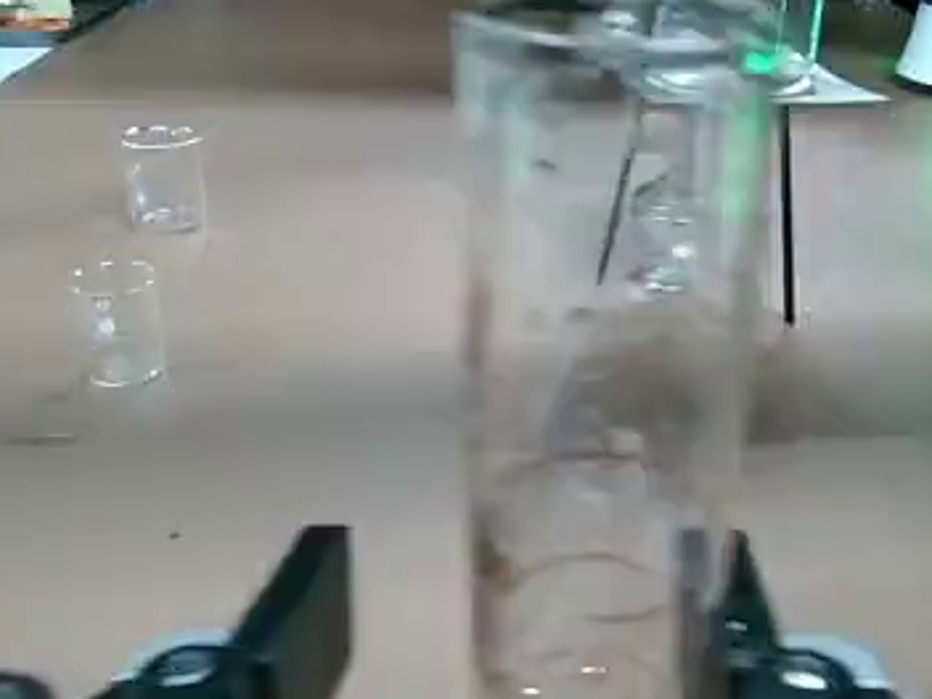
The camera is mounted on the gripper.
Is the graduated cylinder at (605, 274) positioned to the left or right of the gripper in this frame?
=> Right
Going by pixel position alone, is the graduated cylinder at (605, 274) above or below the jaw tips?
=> Above
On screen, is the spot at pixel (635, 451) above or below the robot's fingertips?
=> Above
